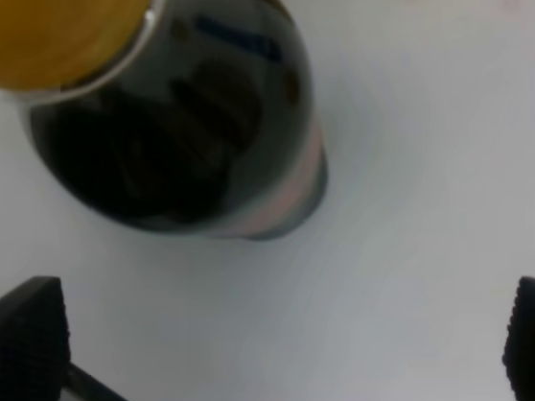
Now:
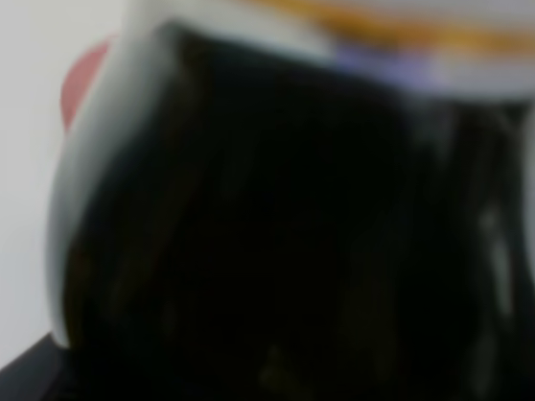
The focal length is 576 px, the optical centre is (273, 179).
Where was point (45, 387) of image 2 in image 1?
on the gripper
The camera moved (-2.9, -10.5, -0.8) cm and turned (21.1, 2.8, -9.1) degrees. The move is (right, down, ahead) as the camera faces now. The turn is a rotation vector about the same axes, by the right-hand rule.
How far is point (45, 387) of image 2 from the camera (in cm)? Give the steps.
Match in image 1: it moves with the camera, so can't triangulate
Depth ≈ 10.0 cm
